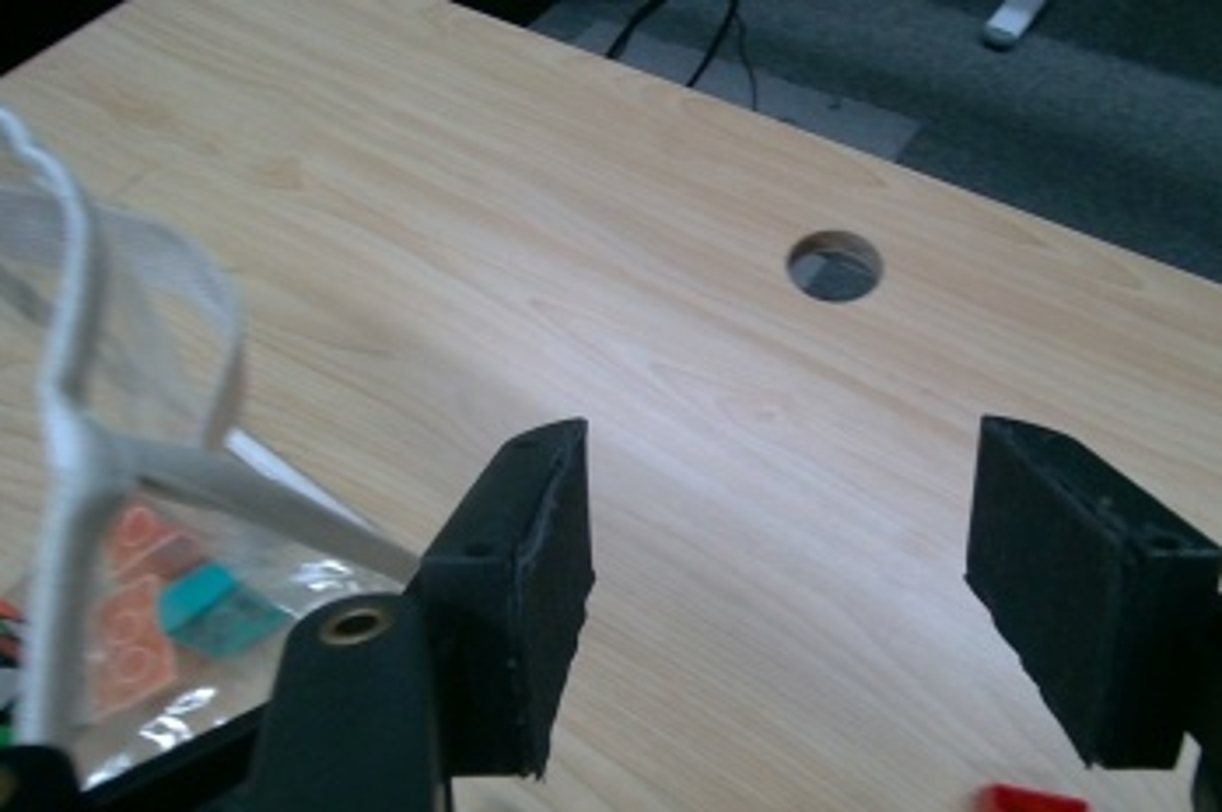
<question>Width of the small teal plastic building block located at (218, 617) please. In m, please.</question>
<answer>Around 0.037 meters across.</answer>
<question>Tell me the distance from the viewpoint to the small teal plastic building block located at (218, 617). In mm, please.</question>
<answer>The small teal plastic building block located at (218, 617) sits about 289 millimeters away.</answer>
